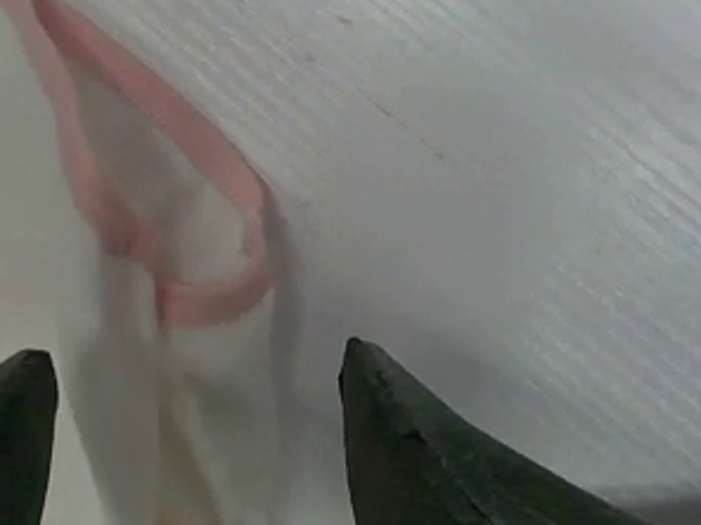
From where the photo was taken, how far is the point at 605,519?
8.4 centimetres

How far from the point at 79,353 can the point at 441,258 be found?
0.075 m

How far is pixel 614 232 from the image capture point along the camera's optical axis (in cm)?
16.9

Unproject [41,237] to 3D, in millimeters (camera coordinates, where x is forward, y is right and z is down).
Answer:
(186, -64, -5)

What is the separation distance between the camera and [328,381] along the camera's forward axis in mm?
183

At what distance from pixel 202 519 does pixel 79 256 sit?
0.197 ft

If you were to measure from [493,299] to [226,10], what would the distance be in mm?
72

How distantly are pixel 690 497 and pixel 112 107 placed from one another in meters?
0.129

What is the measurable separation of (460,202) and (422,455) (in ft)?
0.263

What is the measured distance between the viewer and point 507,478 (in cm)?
9.4

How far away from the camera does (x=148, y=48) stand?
17.4 cm

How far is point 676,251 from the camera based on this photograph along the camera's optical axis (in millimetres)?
168

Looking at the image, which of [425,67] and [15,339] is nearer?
[425,67]

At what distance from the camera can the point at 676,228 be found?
0.548 feet

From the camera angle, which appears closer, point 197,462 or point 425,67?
point 425,67

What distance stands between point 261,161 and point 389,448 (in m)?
0.084

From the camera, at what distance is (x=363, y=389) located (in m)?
0.130

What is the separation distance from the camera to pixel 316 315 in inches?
7.11

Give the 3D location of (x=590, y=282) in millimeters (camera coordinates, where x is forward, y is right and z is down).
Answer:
(171, 42, 3)

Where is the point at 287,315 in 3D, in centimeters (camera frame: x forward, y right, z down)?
(18.2, -1.2, 1.0)
